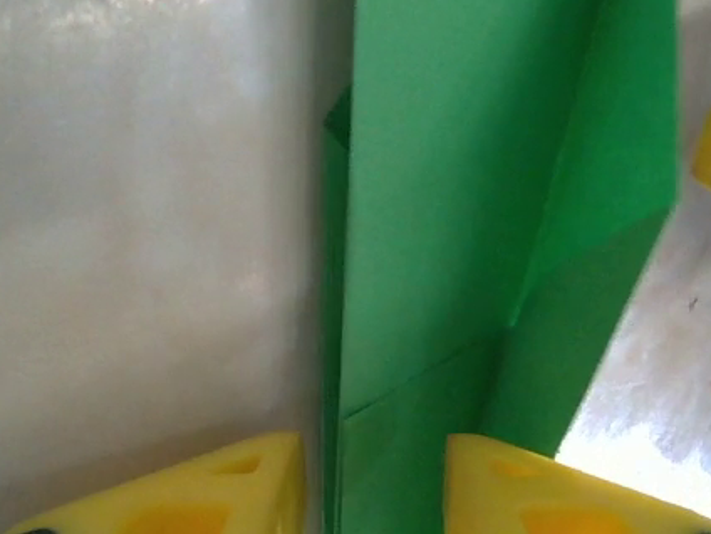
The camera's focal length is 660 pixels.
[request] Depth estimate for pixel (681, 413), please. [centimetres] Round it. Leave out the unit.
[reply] 20
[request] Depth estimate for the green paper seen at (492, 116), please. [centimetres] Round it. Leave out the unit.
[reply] 11
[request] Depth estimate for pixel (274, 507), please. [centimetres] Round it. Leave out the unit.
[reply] 7
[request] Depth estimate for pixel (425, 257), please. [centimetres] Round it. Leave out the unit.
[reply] 11
